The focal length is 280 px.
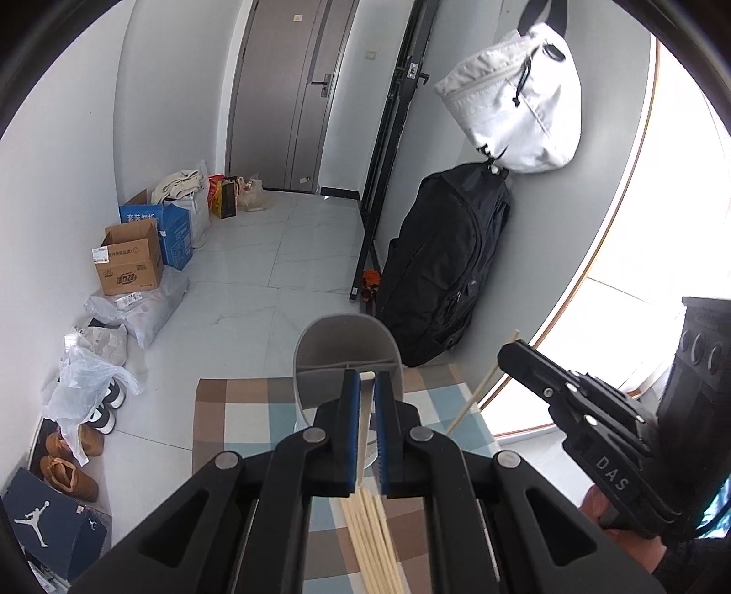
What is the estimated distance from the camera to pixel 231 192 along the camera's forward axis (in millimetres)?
1475

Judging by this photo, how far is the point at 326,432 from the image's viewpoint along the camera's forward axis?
0.255ft

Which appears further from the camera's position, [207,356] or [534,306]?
[207,356]

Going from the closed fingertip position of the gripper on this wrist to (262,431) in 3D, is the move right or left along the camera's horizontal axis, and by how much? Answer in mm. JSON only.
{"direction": "left", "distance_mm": 127}

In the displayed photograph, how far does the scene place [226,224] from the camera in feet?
4.845

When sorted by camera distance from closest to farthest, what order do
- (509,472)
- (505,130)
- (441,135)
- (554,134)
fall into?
(509,472) → (554,134) → (505,130) → (441,135)

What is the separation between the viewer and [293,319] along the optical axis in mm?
1045

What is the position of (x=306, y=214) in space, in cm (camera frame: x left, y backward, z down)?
(39.2, -178.9, -64.9)

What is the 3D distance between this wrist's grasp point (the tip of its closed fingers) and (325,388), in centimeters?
13.3

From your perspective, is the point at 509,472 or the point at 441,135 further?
the point at 441,135

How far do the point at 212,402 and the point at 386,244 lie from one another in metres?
1.076

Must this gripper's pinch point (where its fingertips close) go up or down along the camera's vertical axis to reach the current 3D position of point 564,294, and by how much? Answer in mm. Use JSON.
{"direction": "up", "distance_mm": 61}

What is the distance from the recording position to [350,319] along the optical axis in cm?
26.7

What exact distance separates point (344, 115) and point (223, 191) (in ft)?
3.502

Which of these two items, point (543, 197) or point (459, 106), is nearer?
point (459, 106)

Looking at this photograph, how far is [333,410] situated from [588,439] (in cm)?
10.6

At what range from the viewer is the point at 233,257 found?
1.257 metres

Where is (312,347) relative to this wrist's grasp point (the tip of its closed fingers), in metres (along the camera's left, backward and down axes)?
(0.048, -0.124, -0.002)

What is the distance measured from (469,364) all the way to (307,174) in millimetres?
1997

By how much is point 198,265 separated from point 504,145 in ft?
4.212

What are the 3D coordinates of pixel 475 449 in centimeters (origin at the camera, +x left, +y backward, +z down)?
(-15.8, -34.7, 19.8)

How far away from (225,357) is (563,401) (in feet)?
3.024

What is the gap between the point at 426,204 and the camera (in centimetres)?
51.9

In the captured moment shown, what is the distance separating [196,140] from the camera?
1294 mm

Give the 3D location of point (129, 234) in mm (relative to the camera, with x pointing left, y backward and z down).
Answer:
(863, -734, -282)

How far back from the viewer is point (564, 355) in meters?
0.449

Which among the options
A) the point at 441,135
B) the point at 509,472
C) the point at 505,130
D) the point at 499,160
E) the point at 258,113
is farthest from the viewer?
the point at 258,113
